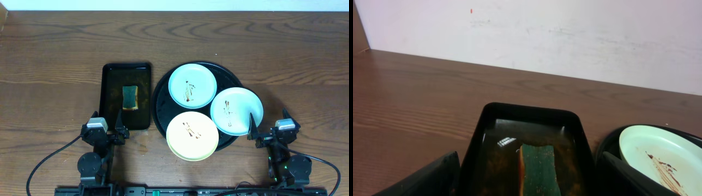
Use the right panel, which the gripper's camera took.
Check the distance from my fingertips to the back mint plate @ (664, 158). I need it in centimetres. Looks like 35.2cm.
